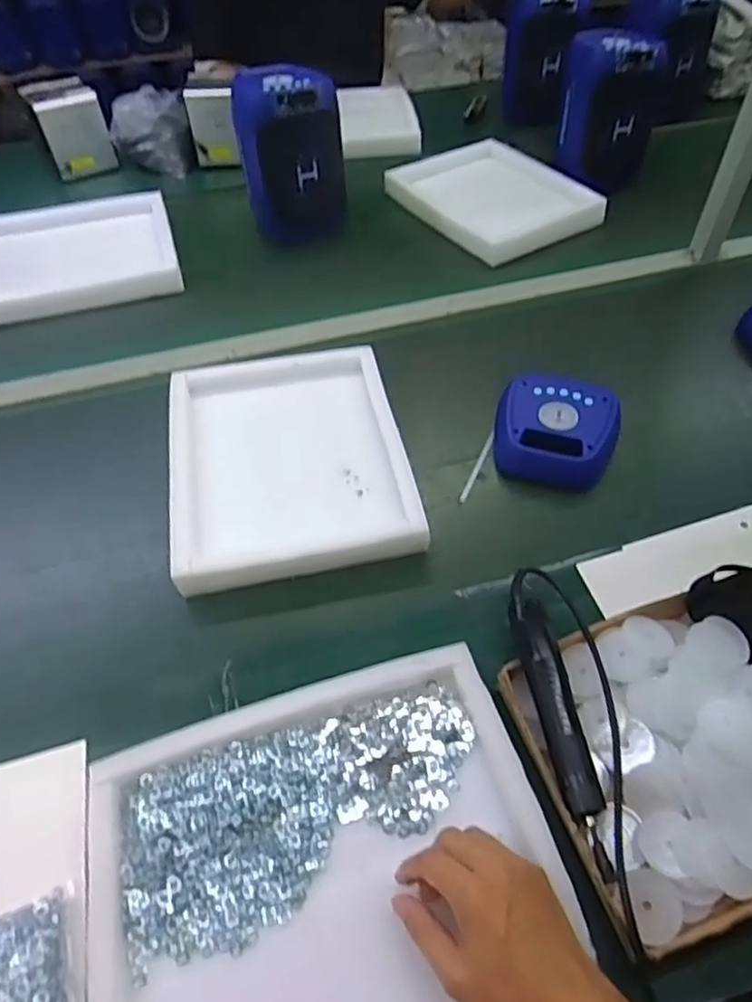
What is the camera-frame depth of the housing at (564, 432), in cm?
82.1
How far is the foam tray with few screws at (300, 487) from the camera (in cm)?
81.0
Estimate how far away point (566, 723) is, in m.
0.550
